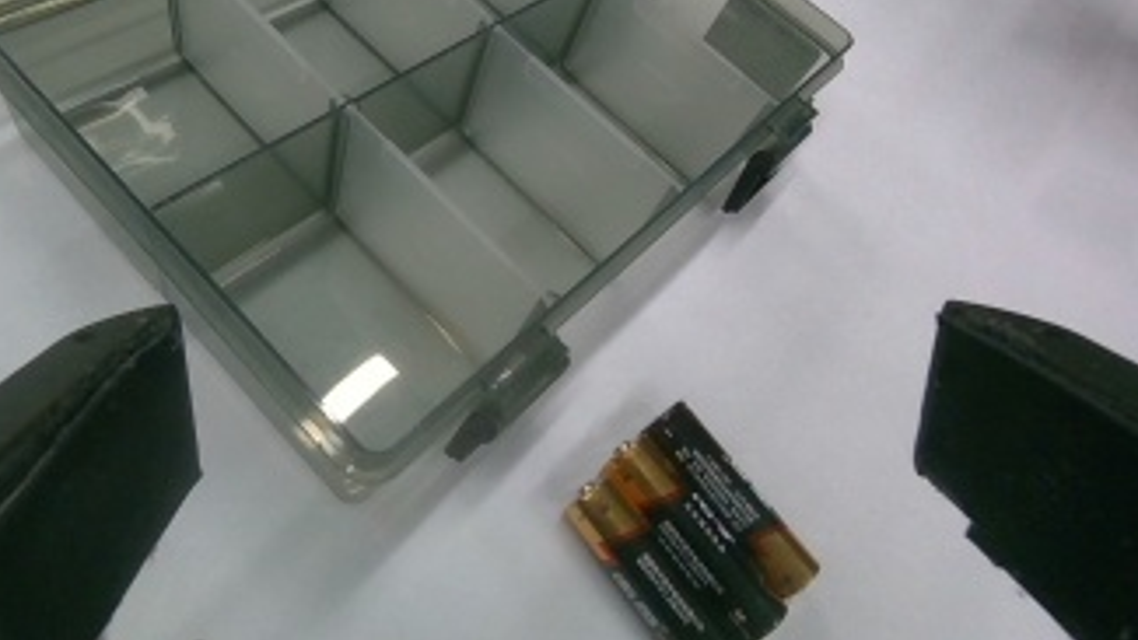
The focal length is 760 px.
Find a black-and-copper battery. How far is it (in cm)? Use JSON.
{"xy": [677, 431], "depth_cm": 18.0}
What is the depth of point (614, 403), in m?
0.194
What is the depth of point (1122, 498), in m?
0.065
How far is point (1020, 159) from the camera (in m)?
0.293
